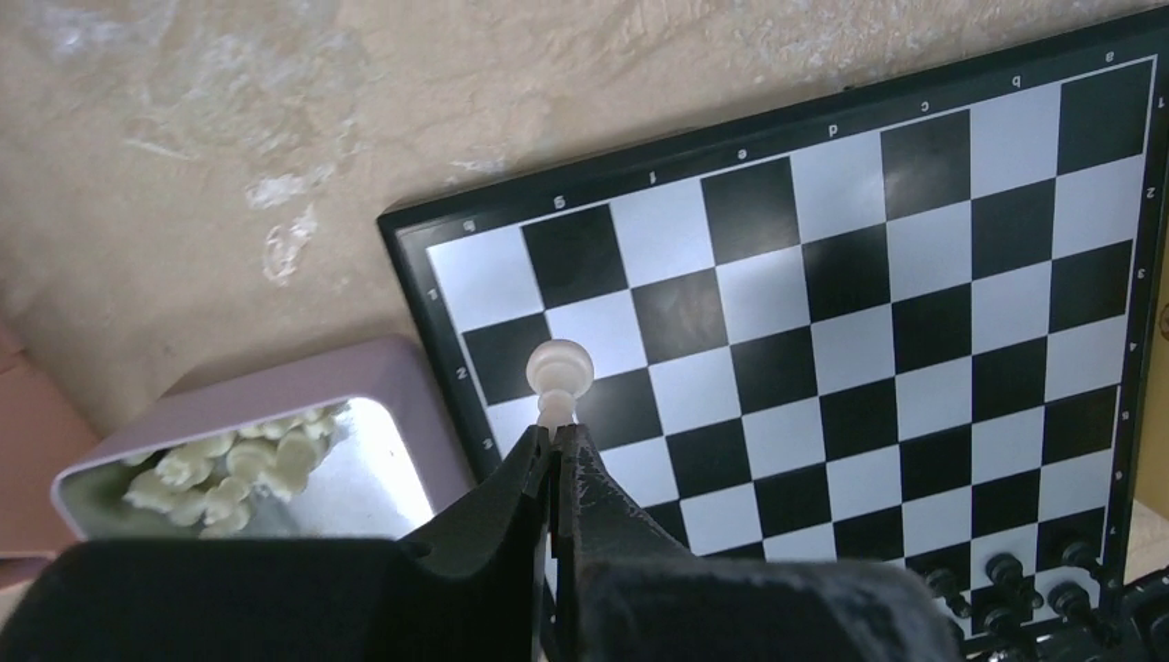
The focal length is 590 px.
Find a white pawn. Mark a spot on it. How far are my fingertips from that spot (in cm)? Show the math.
Where the fingertips would meet: pixel (562, 437), depth ≈ 14.8 cm
White pawn: pixel (557, 364), depth ≈ 17.0 cm
Ahead = object depth − fingertip depth = 17.0 − 14.8 = 2.2 cm
Right of the fingertips ≈ -0.2 cm
Down from the fingertips ≈ -1.7 cm
Distance = √(ahead² + right² + down²) = √(2.2² + (-0.2)² + (-1.7)²) = 2.8 cm
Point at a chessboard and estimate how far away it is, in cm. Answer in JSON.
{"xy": [841, 275], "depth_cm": 21.7}
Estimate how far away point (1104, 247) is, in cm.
22.1
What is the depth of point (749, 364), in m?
0.228
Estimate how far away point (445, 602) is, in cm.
4.4
